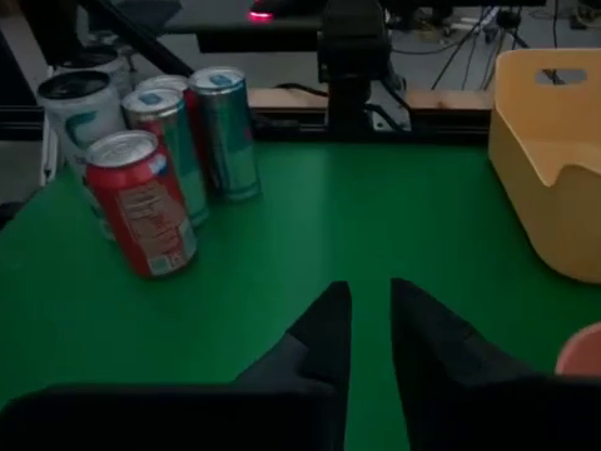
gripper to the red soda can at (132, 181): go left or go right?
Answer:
left
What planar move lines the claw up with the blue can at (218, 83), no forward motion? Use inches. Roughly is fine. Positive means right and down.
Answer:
(-4, -2)
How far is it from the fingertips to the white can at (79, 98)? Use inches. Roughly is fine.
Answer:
12
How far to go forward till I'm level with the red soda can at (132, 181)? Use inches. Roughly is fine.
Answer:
8
